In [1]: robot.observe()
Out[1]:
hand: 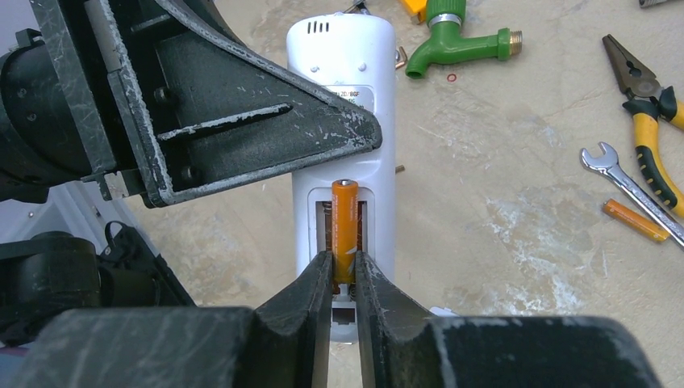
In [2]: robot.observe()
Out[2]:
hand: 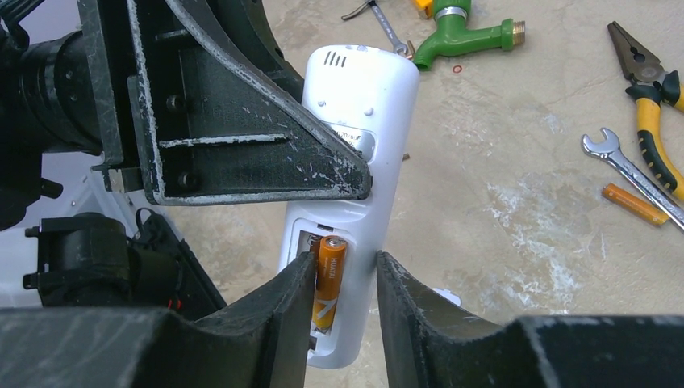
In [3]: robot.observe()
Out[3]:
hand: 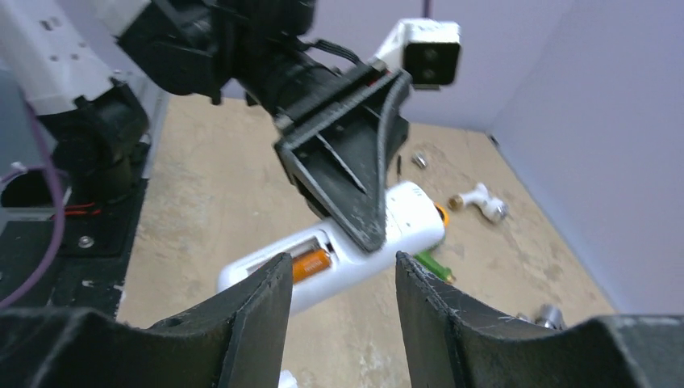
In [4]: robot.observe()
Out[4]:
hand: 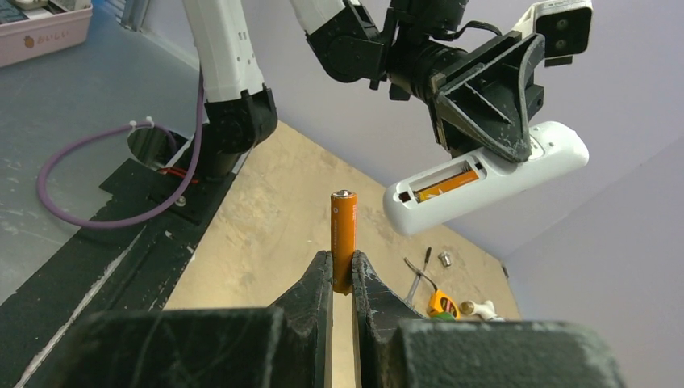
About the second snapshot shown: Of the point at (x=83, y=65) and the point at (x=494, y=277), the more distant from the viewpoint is the point at (x=494, y=277).
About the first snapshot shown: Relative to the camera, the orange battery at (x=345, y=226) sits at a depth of 13.4cm.
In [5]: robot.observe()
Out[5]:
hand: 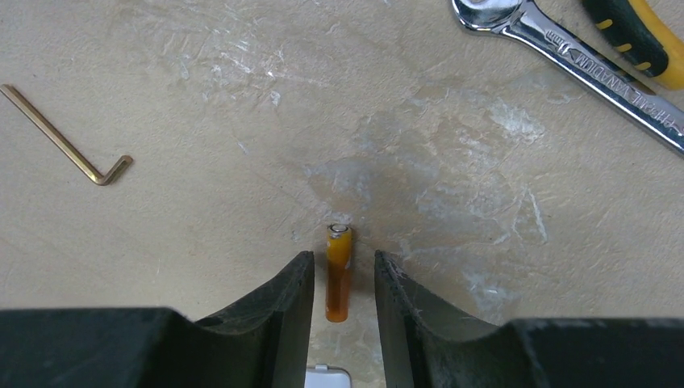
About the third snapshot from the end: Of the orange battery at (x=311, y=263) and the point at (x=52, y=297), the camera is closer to the orange battery at (x=311, y=263).
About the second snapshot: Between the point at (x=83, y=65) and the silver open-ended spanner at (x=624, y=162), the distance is 35.0cm.
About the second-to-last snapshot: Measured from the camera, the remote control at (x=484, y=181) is 23.9cm away.
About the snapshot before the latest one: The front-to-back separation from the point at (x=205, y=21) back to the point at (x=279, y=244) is 12.0cm.
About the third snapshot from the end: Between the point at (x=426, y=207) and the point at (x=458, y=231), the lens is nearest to the point at (x=426, y=207).
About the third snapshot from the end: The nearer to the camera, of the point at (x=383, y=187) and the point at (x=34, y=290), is the point at (x=383, y=187).
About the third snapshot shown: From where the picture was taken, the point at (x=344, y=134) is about 22.9cm away.
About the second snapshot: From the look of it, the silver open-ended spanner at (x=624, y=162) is 26.9cm from the camera.
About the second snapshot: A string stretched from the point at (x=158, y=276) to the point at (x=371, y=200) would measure 34.5cm.
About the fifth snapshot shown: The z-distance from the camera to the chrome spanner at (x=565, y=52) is 11.7cm.
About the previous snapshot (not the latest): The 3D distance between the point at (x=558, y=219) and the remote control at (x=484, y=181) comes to 79.6cm.
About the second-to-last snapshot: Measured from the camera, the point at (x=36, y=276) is 30.7cm away.
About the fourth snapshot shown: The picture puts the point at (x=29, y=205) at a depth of 34.3cm.
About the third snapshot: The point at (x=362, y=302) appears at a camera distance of 44.4cm.
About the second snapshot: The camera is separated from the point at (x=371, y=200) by 13.6cm.
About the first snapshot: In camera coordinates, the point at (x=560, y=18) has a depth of 32.4cm.
